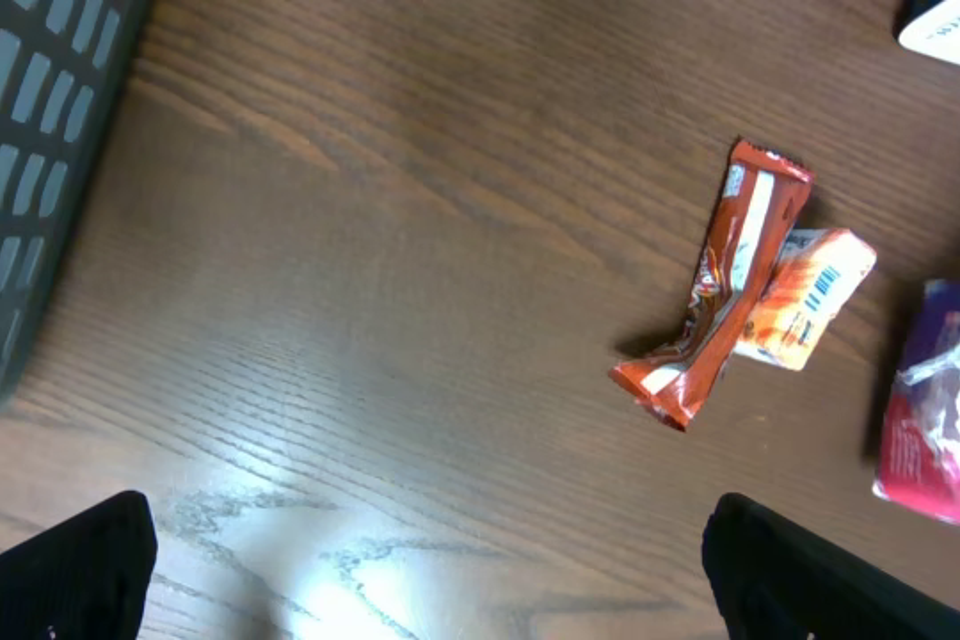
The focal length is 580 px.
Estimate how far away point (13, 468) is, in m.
0.324
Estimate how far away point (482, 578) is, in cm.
35.1
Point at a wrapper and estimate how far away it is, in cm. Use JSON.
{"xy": [934, 470], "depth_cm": 30.9}
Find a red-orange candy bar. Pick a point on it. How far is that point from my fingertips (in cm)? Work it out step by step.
Where the fingertips would meet: pixel (421, 526), depth ≈ 9.5 cm
Red-orange candy bar: pixel (669, 379), depth ≈ 31.2 cm
Ahead = object depth − fingertip depth = 31.2 − 9.5 = 21.7 cm
Right of the fingertips ≈ 13.2 cm
Down from the fingertips ≈ -0.2 cm
Total distance = √(ahead² + right² + down²) = √(21.7² + 13.2² + (-0.2)²) = 25.4 cm
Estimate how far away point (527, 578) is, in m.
0.353
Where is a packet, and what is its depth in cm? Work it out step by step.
Position in the image: (824, 265)
Opposite edges: (777, 363), (840, 229)
Size in pixels = √((840 − 777)² + (363 − 229)²) = 148 px
True size ≈ 7.6 cm
Distance from the camera = focal length × true size / size in pixels = 580 × 7.6 / 148 = 29.8 cm
